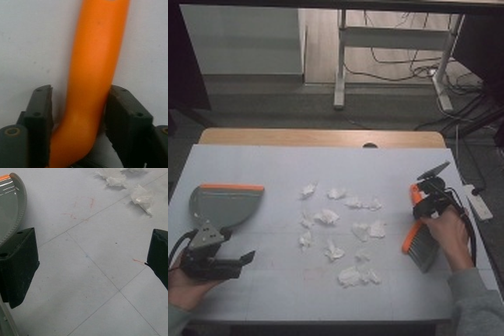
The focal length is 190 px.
deeper object, the spot at pixel (143,10) vs the spot at pixel (56,141) ... the spot at pixel (143,10)
the orange brush handle at (98,60) distance from lens ... 9.4 cm
distance camera to the spot at pixel (33,71) ... 10.7 cm
est. distance the spot at pixel (33,71) to the spot at pixel (143,10) ... 7.2 cm
direct distance the orange brush handle at (98,60)–the spot at pixel (122,166) ... 6.3 cm
direct distance the spot at pixel (84,96)–the spot at pixel (6,112) ... 4.7 cm
